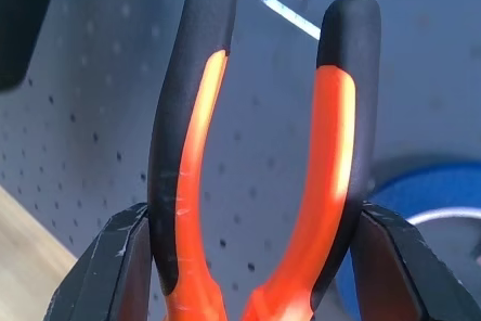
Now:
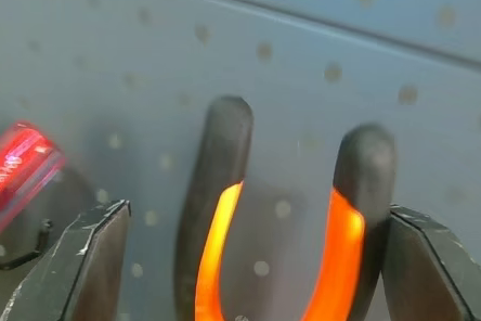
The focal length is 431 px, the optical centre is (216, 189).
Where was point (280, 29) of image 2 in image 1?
out of view
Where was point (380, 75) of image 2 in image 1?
out of view
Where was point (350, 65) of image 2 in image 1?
out of view
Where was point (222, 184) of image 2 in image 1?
moved
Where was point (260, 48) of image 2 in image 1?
out of view
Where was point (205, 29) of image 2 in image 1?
out of view
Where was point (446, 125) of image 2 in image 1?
out of view
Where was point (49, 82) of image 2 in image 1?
out of view
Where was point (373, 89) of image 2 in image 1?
out of view
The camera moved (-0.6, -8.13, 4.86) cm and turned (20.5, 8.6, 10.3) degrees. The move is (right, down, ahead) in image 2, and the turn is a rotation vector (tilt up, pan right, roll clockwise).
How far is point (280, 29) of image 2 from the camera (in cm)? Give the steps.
Same point in image 1: out of view, so can't triangulate
Depth ≈ 14.4 cm
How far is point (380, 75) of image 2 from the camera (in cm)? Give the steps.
Same point in image 1: out of view, so can't triangulate
Depth ≈ 13.7 cm
